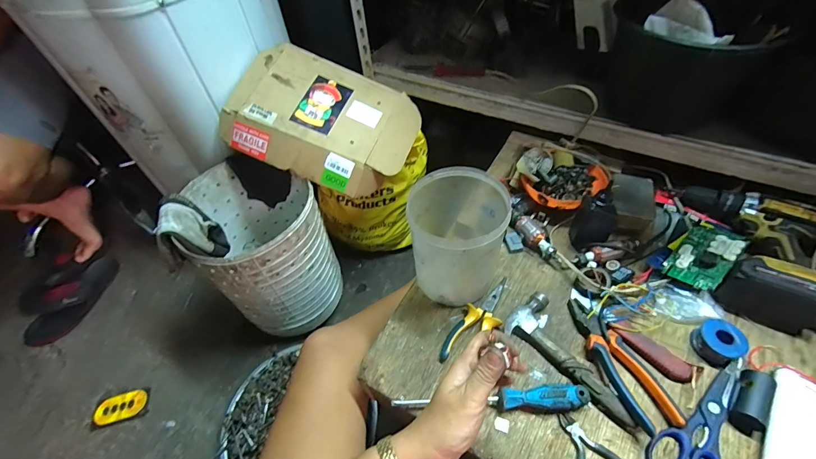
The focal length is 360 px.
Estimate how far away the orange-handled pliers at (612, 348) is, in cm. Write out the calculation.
Edge pixels: (571, 295), (674, 426)
Physical size parallel to the image plane: about 22.8 cm
Size in the image = sqrt((674 - 571)^2 + (426 - 295)^2) = 167 px
Distance = focal length * physical size / size in the image = 360 * 22.8 / 167 = 49.1 cm
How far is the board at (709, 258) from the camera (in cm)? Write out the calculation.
Edge pixels: (726, 230), (689, 286)
Physical size parallel to the image plane: about 10.1 cm
Size in the image = sqrt((726 - 689)^2 + (286 - 230)^2) = 67 px
Distance = focal length * physical size / size in the image = 360 * 10.1 / 67 = 54.3 cm
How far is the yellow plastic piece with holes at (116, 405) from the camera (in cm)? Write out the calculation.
Edge pixels: (91, 416), (148, 399)
Physical size parallel to the image plane: about 13.4 cm
Size in the image = sqrt((148 - 91)^2 + (416 - 399)^2) = 59 px
Distance = focal length * physical size / size in the image = 360 * 13.4 / 59 = 81.8 cm
